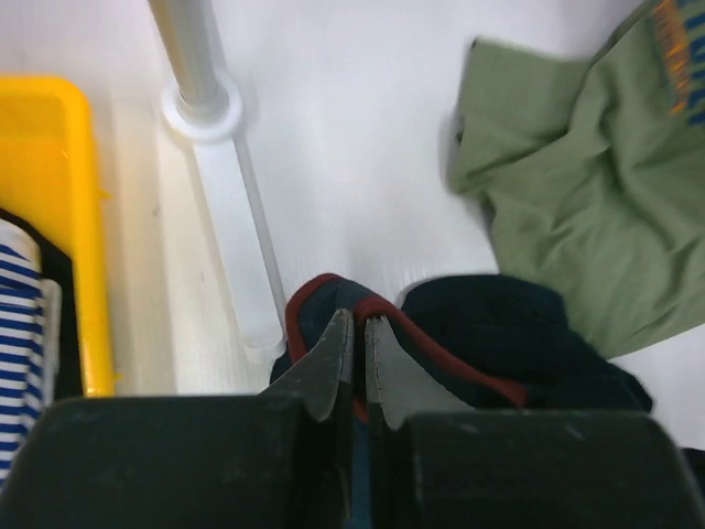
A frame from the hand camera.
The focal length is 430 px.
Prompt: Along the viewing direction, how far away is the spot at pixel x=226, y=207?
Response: Approximately 0.309 m.

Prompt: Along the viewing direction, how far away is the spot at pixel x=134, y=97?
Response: Approximately 0.317 m.

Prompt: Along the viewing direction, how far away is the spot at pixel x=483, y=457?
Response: Approximately 0.031 m.

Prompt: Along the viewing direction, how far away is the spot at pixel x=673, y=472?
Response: Approximately 0.031 m.

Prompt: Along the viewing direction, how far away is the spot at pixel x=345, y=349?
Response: Approximately 0.104 m.

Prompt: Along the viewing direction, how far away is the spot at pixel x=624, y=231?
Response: Approximately 0.379 m.

